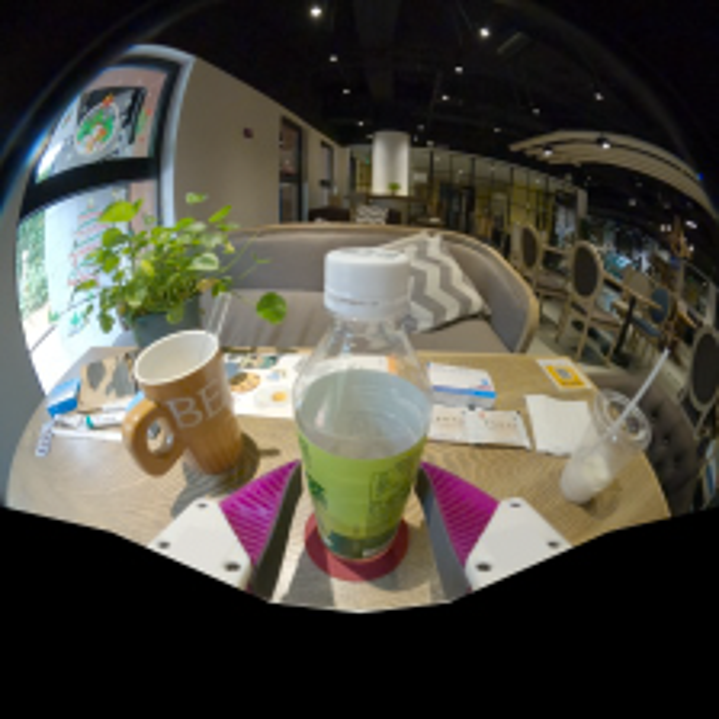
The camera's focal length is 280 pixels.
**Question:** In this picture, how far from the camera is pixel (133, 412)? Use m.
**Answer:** Pixel (133, 412) is at a depth of 0.163 meters.

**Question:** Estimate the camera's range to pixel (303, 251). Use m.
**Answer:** The distance from the camera to pixel (303, 251) is 1.277 meters.

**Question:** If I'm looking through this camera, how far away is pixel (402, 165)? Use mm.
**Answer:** The z-distance from the camera to pixel (402, 165) is 3930 millimeters.

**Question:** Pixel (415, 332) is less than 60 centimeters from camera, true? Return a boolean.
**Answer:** False

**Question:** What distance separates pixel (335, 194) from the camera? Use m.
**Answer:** The estimated depth of pixel (335, 194) from the camera is 5.070 meters.

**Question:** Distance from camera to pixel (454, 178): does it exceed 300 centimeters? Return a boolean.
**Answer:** True

